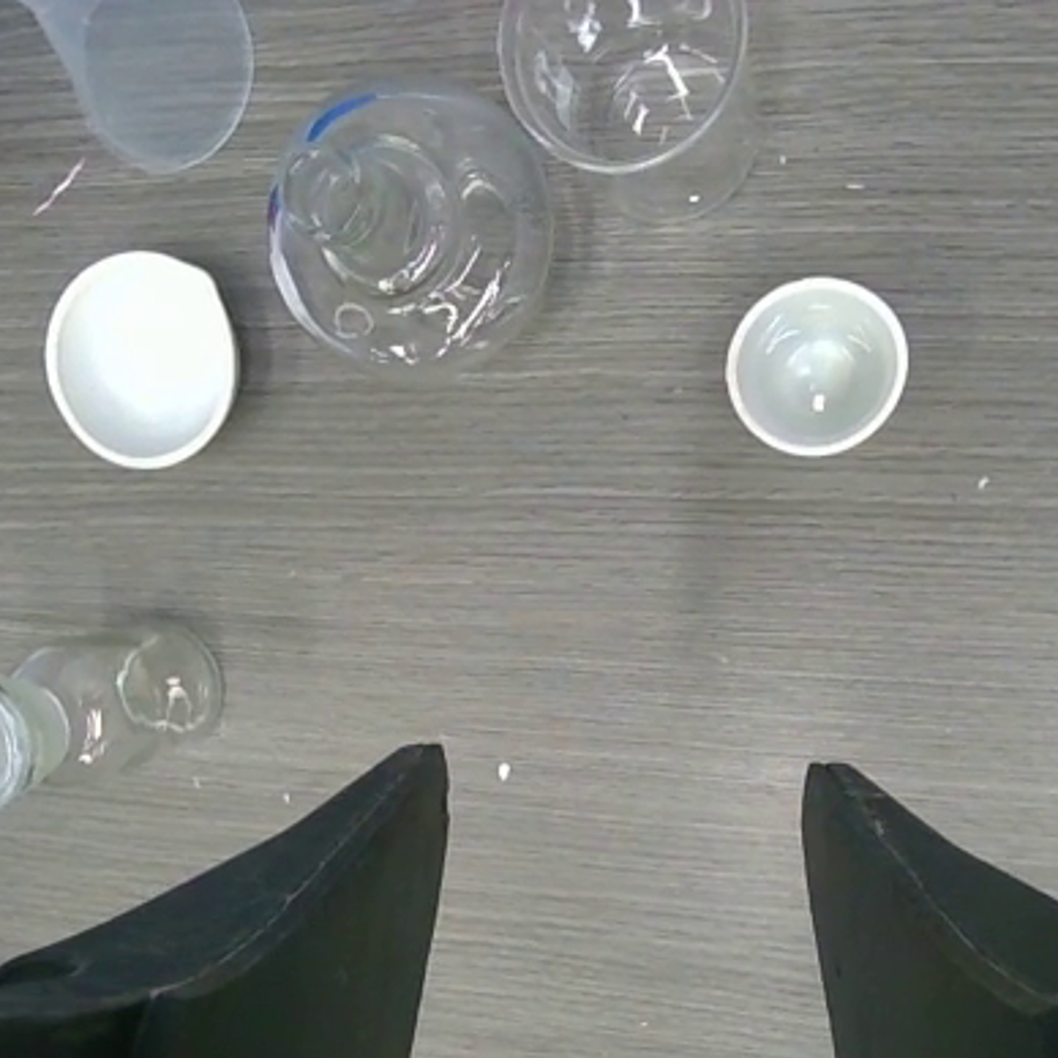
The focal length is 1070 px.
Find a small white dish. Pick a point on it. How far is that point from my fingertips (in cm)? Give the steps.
Where the fingertips would meet: pixel (619, 782), depth ≈ 14.9 cm
Small white dish: pixel (140, 339), depth ≈ 33.3 cm
Forward = object depth - fingertip depth = 33.3 - 14.9 = 18.4 cm
Right of the fingertips ≈ -15.4 cm
Down from the fingertips ≈ -11.6 cm
Straight-line distance = √(forward² + right² + down²) = √(18.4² + (-15.4)² + (-11.6)²) = 26.7 cm
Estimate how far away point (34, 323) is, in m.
0.357
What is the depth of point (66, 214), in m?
0.348
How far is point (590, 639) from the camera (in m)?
0.337
